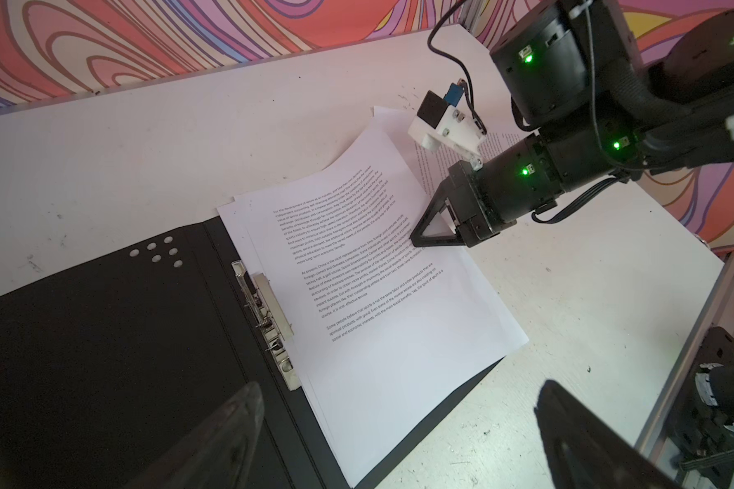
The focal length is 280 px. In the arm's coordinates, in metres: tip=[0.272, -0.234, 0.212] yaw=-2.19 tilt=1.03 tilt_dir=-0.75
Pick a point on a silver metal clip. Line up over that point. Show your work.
Silver metal clip: pixel (269, 316)
Where the gripper would land: (349, 417)
Offset right in the picture: about -0.087 m
Offset up in the picture: about 0.082 m
Picture right, in the arm's axes = (cos(yaw), sin(yaw)) = (cos(-2.19), sin(-2.19)) = (-0.580, -0.814)
Picture up, in the arm's axes = (-sin(yaw), cos(yaw)) = (0.814, -0.580)
Move = offset right * picture right + offset up * picture up = -0.087 * (-0.580, -0.814) + 0.082 * (0.814, -0.580) = (0.117, 0.023) m
New position = tip + move = (0.272, -0.234) + (0.117, 0.023) = (0.389, -0.211) m
Length of the move = sqrt(0.117^2 + 0.023^2) = 0.119 m
Lined up already (within 0.02 m)? 0.119 >= 0.02, so no
